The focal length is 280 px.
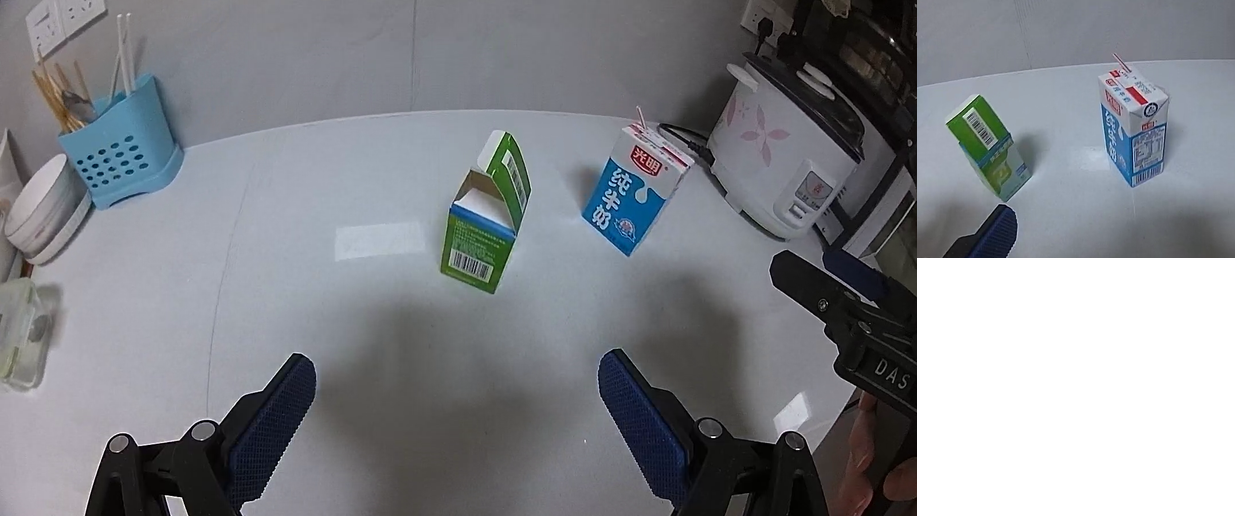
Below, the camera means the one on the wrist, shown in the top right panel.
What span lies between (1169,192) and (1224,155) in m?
0.088

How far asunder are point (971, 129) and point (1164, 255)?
0.217 m

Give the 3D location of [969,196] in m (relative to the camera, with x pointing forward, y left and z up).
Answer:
(0.327, 0.136, -0.082)

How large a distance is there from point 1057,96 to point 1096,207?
0.208 m

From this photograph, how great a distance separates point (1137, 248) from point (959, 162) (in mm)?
266

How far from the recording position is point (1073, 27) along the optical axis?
0.445 metres

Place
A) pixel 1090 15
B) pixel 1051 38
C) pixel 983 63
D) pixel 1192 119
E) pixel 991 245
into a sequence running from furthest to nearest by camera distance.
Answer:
pixel 983 63 > pixel 1051 38 > pixel 1090 15 > pixel 1192 119 > pixel 991 245

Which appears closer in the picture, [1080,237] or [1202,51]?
[1080,237]

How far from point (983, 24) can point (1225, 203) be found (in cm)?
46.1

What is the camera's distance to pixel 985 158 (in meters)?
0.267

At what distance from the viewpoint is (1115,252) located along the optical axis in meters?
0.246

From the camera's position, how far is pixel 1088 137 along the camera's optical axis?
36.4cm

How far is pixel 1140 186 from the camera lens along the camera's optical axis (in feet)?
0.966

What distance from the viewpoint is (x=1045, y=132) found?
0.385 m

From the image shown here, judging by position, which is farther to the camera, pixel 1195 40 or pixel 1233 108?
pixel 1195 40

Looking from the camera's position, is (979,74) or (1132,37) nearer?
(1132,37)

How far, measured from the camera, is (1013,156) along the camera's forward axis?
0.297 meters

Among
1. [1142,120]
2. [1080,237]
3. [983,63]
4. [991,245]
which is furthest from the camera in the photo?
[983,63]

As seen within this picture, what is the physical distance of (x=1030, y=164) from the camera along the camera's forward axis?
1.138 ft

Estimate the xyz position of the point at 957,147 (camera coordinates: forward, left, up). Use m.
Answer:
(0.397, 0.180, -0.027)

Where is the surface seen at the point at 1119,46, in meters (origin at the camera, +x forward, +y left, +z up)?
(0.460, -0.071, 0.140)

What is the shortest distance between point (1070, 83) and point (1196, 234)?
0.309 meters

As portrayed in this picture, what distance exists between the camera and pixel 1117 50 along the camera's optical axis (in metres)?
0.464
